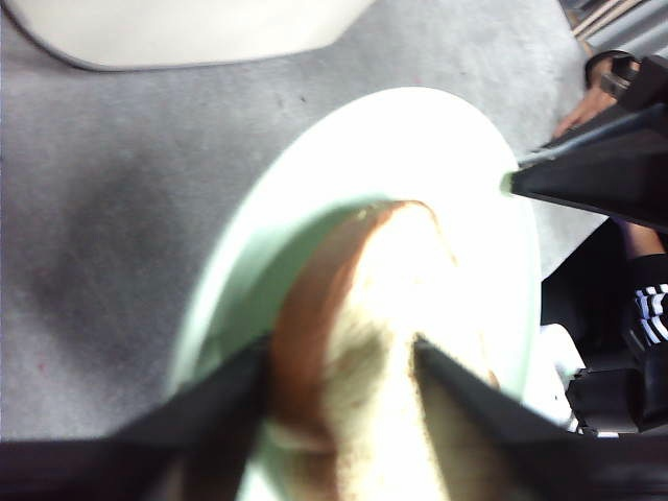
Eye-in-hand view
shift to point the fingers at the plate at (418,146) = Right: 3 cm / up: 5 cm
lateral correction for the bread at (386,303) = Right
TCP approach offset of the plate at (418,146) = 6 cm
